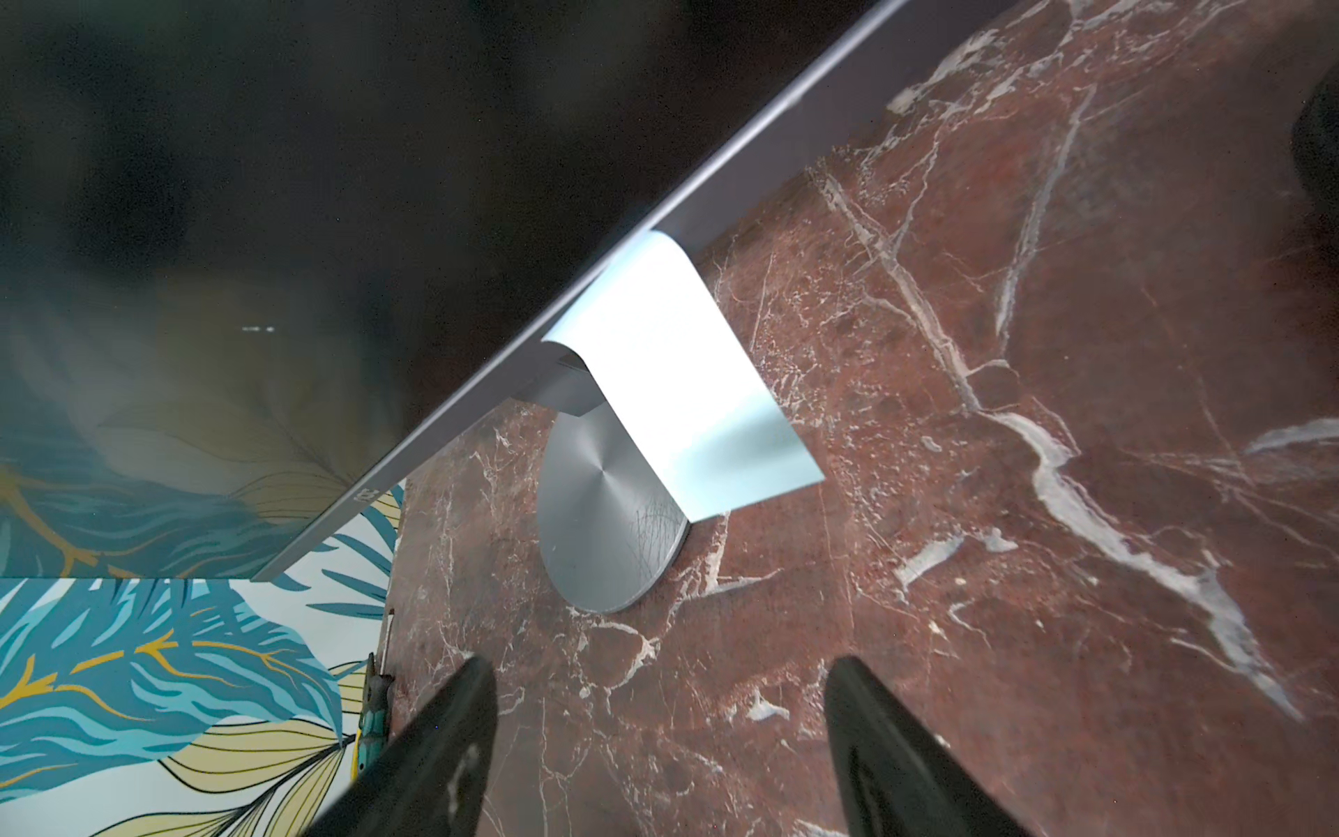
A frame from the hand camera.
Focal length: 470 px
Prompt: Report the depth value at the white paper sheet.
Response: 0.129 m.

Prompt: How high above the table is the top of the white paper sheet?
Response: 0.177 m.

